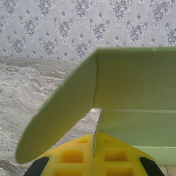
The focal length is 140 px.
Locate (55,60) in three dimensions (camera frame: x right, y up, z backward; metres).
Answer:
(-0.111, 0.095, -0.495)

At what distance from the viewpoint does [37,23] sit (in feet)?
1.560

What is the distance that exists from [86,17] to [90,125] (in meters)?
0.354

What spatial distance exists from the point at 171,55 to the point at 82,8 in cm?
45.2

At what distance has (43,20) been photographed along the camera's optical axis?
1.537 ft

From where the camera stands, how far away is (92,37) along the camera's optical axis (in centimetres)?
47.5

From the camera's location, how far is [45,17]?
0.464m

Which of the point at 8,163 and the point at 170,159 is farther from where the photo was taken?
the point at 8,163

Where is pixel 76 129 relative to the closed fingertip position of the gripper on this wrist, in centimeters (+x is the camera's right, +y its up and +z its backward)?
(-2.1, -2.9, -13.1)

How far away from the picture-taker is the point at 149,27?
1.438 feet

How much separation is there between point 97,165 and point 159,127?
5.9 centimetres

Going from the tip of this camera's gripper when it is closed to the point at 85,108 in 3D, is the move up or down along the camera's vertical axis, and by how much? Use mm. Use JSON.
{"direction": "up", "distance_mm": 25}

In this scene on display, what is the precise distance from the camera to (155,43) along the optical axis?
0.459 m

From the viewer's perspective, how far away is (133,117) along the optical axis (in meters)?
0.085

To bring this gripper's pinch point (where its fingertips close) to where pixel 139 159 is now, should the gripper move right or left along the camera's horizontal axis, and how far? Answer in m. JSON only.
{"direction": "right", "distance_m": 0.018}

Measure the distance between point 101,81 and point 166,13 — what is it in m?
0.472

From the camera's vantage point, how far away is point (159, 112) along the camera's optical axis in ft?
0.259

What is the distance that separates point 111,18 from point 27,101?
0.344 m

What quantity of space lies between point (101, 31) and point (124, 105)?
43.4 centimetres

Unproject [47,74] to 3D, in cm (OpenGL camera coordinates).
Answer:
(-10.9, 3.5, -39.3)

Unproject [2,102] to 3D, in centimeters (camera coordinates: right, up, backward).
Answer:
(-16.7, -2.7, -28.2)

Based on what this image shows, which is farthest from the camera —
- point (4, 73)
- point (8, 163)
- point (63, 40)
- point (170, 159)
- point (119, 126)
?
point (63, 40)

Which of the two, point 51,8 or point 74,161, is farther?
point 51,8

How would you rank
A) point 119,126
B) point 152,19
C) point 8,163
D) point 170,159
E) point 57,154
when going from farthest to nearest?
point 152,19 → point 8,163 → point 170,159 → point 119,126 → point 57,154

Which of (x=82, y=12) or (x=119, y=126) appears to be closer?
(x=119, y=126)

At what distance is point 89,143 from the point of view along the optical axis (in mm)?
75

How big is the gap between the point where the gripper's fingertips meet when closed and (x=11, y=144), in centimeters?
15.6
